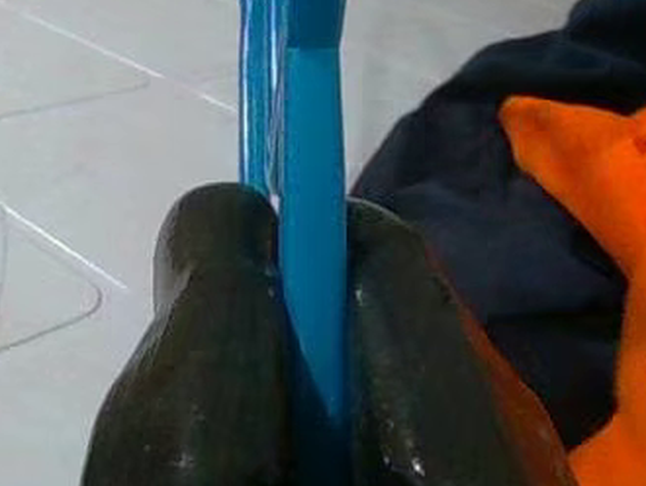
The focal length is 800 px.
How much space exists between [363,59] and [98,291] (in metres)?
0.225

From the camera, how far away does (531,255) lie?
19.2cm

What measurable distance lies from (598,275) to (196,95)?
186 mm

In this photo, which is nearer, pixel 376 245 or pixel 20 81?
pixel 376 245

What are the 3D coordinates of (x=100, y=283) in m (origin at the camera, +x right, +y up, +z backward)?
(-0.058, -0.010, -0.204)

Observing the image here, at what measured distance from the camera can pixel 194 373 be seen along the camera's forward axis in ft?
0.205

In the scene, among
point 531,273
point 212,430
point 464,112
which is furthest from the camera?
point 464,112

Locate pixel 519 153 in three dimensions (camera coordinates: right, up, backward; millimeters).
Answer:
(54, 25, -228)

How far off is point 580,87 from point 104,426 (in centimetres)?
24.8

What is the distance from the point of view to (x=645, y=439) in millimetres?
143

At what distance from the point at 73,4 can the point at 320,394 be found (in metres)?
0.367

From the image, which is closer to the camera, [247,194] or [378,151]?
[247,194]

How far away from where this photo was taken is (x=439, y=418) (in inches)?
2.45

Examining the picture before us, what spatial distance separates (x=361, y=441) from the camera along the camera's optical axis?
65 millimetres

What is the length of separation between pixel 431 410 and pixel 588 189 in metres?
0.152

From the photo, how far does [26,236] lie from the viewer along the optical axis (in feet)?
0.704

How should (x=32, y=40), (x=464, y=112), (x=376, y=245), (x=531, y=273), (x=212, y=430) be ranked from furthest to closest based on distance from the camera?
(x=32, y=40), (x=464, y=112), (x=531, y=273), (x=376, y=245), (x=212, y=430)

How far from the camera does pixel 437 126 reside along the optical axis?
0.890 ft

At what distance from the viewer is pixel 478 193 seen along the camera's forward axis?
22.4 cm

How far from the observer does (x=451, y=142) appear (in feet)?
0.862

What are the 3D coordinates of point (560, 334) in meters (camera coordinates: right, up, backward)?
(0.050, -0.019, -0.178)

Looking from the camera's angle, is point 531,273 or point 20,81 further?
point 20,81

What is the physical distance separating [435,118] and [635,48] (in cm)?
7.9
